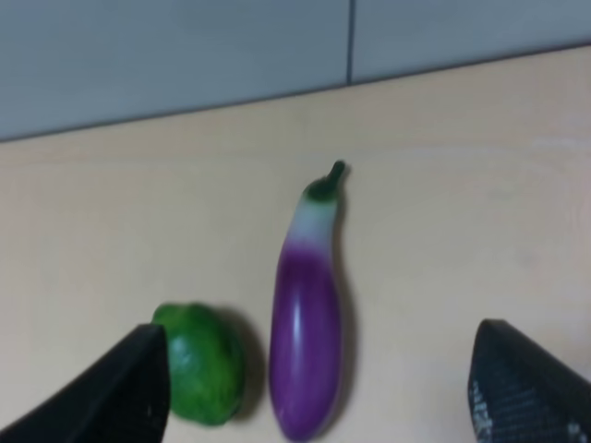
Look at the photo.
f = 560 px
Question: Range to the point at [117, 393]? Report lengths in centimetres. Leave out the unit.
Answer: 9.2

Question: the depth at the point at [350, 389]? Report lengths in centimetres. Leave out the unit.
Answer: 39.4

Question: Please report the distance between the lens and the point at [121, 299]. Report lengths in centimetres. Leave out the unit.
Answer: 41.3

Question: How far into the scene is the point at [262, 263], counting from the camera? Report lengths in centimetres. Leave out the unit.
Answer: 41.2

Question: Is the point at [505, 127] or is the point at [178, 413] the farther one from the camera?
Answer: point at [505, 127]

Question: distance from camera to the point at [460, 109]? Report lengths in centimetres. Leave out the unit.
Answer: 42.2

